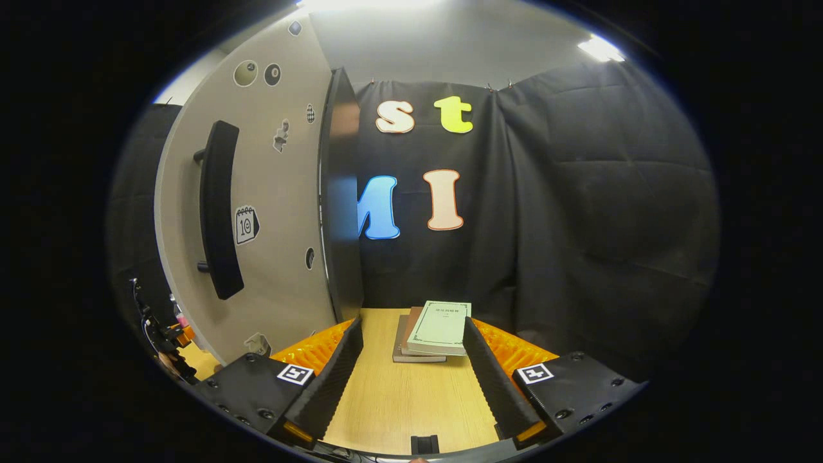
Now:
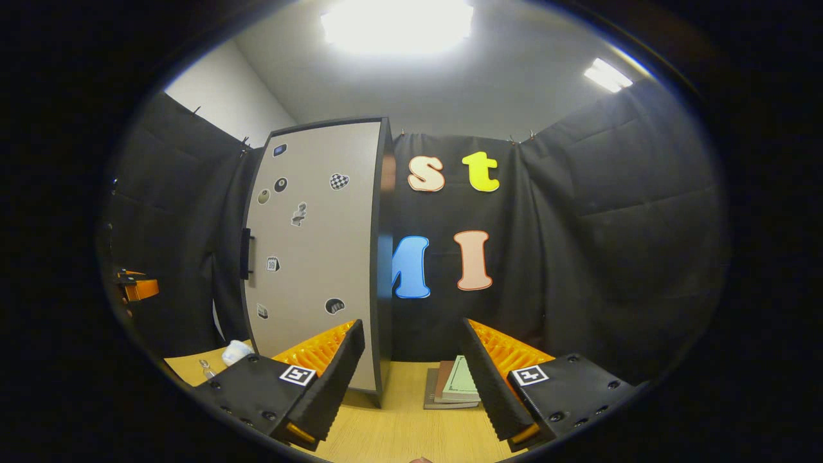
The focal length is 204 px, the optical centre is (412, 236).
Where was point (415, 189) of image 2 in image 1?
[382, 131]
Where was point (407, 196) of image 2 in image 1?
[374, 138]
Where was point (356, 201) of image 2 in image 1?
[300, 132]
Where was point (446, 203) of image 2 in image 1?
[416, 143]
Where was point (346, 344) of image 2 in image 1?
on the gripper
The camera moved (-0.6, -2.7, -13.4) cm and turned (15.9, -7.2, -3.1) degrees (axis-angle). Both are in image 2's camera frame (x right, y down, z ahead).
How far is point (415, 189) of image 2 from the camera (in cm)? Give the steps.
Match in image 1: (382, 131)
Lens distortion: too large to triangulate
Depth by eye: about 104.0 cm
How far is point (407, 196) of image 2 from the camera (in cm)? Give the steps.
Match in image 1: (374, 138)
Lens distortion: too large to triangulate
Depth by eye: about 103.4 cm
